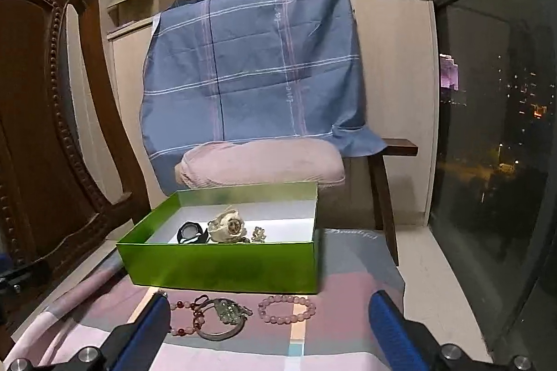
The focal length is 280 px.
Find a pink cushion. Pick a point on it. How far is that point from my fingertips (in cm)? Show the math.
Where the fingertips would meet: at (274, 298), depth ≈ 12.9 cm
Pink cushion: at (269, 159), depth ≈ 61.9 cm
Ahead = object depth - fingertip depth = 61.9 - 12.9 = 49.0 cm
Right of the fingertips ≈ -0.7 cm
Down from the fingertips ≈ -17.3 cm
Total distance = √(ahead² + right² + down²) = √(49.0² + (-0.7)² + (-17.3)²) = 52.0 cm
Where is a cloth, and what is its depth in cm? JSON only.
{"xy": [243, 65], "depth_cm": 102.0}
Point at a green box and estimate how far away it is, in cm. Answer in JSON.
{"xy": [281, 265], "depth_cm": 31.4}
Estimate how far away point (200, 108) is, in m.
1.085
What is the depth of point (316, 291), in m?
0.324
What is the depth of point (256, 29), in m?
0.950
